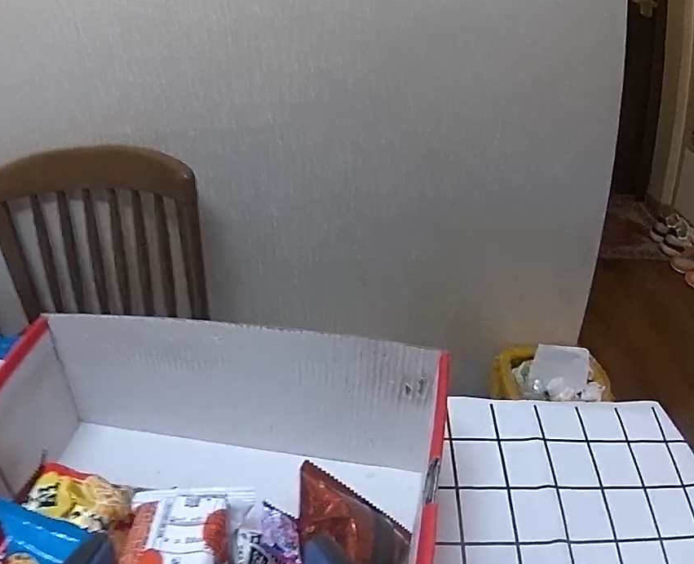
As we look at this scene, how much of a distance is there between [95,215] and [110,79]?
0.870 feet

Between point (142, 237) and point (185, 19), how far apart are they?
0.40 m

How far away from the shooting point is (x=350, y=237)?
116.4cm

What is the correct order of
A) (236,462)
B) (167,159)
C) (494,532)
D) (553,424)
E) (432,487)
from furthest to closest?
(167,159)
(553,424)
(236,462)
(494,532)
(432,487)

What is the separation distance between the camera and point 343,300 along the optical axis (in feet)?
4.04

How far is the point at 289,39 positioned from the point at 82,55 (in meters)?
0.35

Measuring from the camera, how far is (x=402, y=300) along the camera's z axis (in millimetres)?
1246

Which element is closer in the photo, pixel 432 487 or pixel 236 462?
pixel 432 487

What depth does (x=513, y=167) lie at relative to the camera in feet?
3.65

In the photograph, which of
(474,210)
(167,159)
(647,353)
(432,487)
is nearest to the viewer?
(432,487)

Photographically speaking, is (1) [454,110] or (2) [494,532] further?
(1) [454,110]

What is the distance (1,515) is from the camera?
0.892ft

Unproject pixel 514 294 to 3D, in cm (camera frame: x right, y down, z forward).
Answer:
(35.4, 1.5, 125.2)

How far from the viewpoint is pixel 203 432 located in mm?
430

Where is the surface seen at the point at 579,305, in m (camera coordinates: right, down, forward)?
(0.516, 0.031, 1.276)

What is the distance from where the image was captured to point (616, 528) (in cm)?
37.7

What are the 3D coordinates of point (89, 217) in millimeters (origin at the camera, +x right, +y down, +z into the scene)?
(-475, -135, 1069)

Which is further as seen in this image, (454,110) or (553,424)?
(454,110)

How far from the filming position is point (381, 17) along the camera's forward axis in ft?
3.15

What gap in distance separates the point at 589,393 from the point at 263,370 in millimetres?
978

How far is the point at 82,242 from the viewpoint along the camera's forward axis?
3.613ft

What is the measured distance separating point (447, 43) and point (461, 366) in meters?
0.69

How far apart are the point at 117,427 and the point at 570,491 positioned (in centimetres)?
35.1
